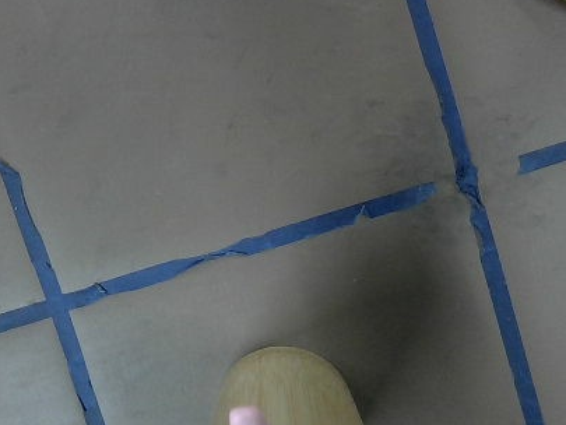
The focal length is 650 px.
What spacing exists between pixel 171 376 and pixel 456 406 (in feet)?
0.529

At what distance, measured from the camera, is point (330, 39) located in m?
0.349

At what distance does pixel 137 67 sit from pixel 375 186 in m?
0.144

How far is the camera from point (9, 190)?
1.155 feet

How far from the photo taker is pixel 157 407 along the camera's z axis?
36.4 cm

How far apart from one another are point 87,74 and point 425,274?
0.705 feet

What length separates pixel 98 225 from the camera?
0.355 m

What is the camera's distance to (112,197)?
1.160 ft

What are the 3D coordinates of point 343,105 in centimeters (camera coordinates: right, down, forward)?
(3.2, -5.8, 35.2)

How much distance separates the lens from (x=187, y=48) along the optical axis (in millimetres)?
347

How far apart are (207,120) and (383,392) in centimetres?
18.0

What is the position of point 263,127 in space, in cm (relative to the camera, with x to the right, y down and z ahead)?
(-1.1, -4.6, 35.2)

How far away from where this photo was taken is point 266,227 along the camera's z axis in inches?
14.03

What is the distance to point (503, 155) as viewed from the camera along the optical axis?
0.355 m

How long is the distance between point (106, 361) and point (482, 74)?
0.260m

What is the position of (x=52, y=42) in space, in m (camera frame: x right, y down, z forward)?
(-0.125, -0.092, 0.346)

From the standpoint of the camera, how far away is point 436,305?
361 mm

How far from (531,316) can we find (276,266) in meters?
0.144
